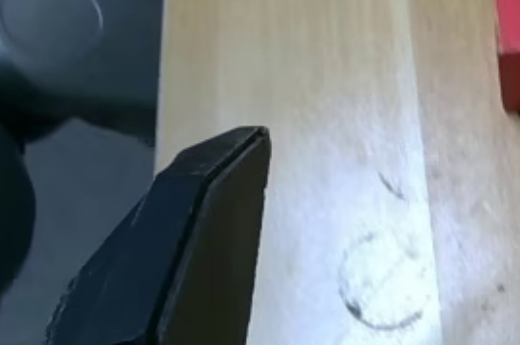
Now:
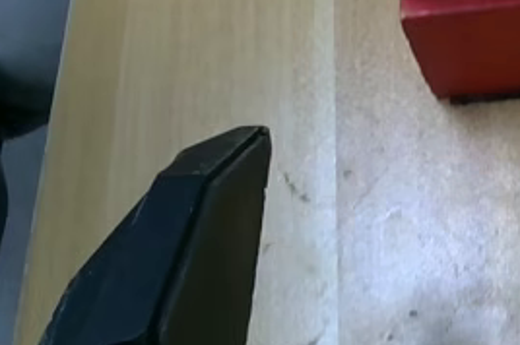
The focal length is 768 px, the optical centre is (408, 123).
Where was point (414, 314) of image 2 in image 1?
[501, 289]
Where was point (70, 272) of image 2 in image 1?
hidden
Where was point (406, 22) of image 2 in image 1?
[504, 54]
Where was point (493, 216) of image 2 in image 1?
out of view
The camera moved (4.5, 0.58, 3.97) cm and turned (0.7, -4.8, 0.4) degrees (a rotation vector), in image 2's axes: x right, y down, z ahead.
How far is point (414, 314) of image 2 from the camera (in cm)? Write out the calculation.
Match in image 1: (501, 289)
Lens distortion: small
With the camera's turn undone = (501, 289) rotated by (-0.7, 4.8, -0.4) degrees = (569, 300)
Disparity in x = 569 - 414 = 155 px
Pixels from centre = 569 - 408 = 161 px
Depth = (focal length * move right - pixels from centre * move ahead) / disparity = (768 * 4.5 - 161 * 3.97) / 155 = (3456 - 639.17) / 155 = 2816.83 / 155 = 18.2 cm
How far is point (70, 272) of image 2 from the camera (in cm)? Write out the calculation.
Match in image 1: hidden, so can't triangulate
Depth ≈ 20.9 cm
